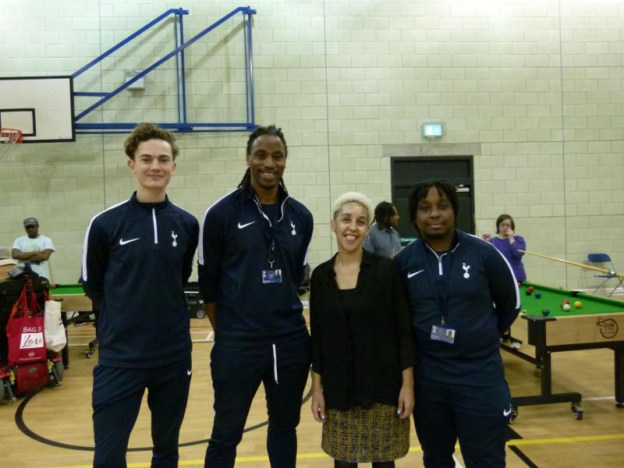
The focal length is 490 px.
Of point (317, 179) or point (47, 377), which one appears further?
point (317, 179)

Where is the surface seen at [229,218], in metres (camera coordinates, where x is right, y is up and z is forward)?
(-0.33, 0.06, 1.97)

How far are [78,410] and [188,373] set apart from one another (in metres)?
2.49

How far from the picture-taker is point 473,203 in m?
8.16

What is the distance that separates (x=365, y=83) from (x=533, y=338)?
573cm

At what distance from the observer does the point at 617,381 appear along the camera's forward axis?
370 centimetres

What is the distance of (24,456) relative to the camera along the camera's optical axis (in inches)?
121

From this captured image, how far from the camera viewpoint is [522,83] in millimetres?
8188

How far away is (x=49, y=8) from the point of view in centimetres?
768

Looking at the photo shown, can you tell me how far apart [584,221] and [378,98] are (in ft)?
13.2

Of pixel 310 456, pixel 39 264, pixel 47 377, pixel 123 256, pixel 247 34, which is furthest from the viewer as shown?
pixel 247 34

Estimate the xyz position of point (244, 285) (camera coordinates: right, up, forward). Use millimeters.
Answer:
(-264, -203, 1935)

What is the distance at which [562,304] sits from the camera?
12.3ft

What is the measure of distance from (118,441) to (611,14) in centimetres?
967

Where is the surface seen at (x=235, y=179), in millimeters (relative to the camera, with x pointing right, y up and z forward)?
(-1229, 888, 7988)

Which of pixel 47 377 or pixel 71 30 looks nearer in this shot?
pixel 47 377

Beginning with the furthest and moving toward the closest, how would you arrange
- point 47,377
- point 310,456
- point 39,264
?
point 39,264, point 47,377, point 310,456

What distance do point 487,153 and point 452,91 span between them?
1.16m

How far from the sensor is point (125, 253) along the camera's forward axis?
1.85 meters

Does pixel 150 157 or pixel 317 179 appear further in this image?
pixel 317 179

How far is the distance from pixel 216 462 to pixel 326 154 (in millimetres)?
6510

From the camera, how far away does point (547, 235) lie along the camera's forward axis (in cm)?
823

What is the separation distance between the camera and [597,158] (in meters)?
8.27
